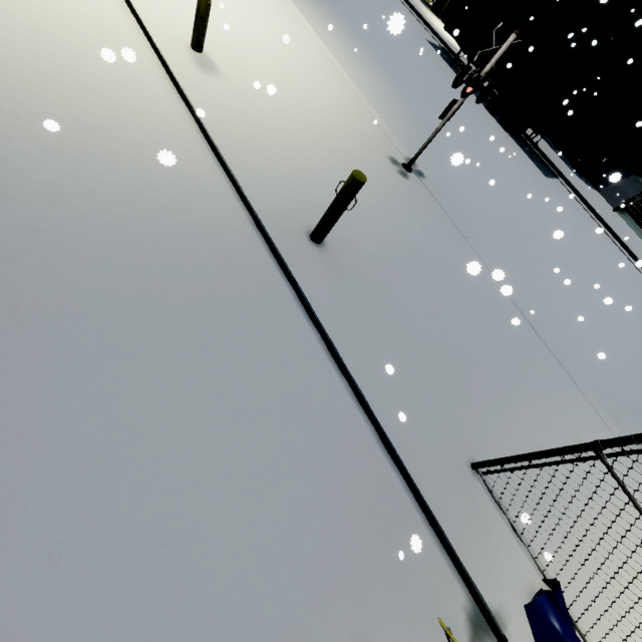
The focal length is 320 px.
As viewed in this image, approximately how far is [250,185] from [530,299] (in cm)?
737

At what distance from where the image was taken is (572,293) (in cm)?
991

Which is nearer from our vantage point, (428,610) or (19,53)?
(428,610)

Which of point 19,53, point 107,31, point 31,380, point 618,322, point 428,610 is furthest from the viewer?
point 618,322

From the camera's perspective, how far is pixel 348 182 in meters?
3.93

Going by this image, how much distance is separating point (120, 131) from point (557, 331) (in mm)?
9703

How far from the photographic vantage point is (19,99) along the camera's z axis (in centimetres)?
366

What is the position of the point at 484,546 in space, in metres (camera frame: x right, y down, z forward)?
(1.82, 2.52, 3.59)

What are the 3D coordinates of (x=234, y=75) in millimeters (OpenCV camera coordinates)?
(-1597, -4513, 5906)

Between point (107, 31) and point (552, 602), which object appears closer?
point (552, 602)

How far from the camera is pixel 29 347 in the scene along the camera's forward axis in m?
2.59

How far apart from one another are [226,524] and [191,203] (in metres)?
3.63

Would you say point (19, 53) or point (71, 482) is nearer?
point (71, 482)

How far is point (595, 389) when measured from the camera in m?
7.47

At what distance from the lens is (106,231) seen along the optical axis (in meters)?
3.40

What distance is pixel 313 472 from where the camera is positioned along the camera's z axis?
3.22 metres

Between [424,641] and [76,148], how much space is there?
6.27 metres

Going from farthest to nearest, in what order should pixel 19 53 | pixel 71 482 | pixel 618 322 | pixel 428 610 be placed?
pixel 618 322, pixel 19 53, pixel 428 610, pixel 71 482

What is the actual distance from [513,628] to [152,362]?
450cm

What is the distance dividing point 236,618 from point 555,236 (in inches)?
286

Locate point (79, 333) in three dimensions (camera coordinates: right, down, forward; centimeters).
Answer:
(-212, 11, 282)

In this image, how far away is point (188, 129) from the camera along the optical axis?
15.7ft

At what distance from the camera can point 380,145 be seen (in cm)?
759
